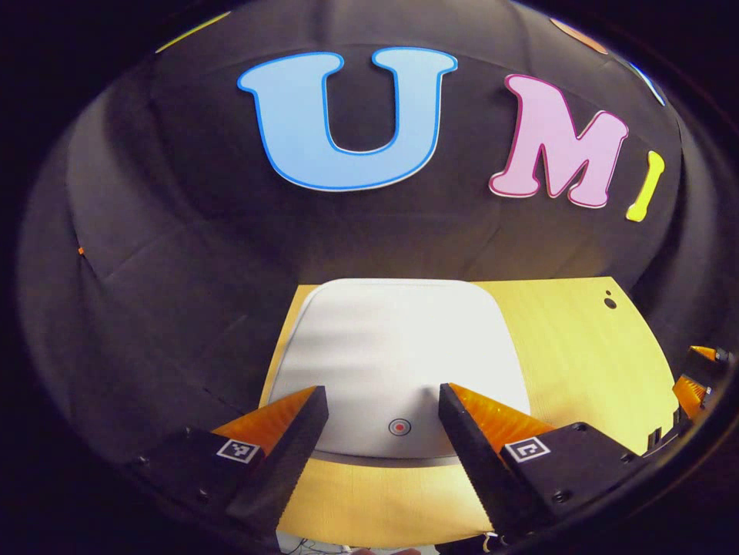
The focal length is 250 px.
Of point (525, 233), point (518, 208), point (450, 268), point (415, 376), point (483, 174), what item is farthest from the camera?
point (450, 268)

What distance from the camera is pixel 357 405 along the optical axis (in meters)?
0.164

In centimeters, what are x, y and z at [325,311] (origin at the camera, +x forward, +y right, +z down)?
(26.0, -4.8, 4.1)

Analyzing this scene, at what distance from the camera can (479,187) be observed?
16.20 inches

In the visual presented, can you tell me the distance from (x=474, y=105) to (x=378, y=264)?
0.444 metres

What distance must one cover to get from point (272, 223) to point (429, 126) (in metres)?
0.362

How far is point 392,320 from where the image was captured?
241 mm

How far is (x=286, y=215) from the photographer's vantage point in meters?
0.455

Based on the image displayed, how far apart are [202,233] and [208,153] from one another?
8.27 inches

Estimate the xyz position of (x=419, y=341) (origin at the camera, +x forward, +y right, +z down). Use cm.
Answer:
(21.6, 4.6, 6.7)

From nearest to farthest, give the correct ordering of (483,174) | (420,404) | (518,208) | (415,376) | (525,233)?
(420,404)
(415,376)
(483,174)
(518,208)
(525,233)

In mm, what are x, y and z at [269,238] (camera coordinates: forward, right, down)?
(501, -219, -97)

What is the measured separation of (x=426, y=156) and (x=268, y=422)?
439 mm

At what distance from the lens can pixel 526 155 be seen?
1.105 feet

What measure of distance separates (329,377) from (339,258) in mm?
404

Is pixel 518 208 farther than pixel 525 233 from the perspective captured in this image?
No

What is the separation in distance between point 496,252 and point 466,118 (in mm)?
375

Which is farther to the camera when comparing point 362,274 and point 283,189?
point 362,274

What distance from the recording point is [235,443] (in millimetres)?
64

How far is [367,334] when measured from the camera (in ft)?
0.750

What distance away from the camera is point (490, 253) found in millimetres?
556

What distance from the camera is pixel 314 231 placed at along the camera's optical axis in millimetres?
494

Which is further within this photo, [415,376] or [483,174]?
[483,174]
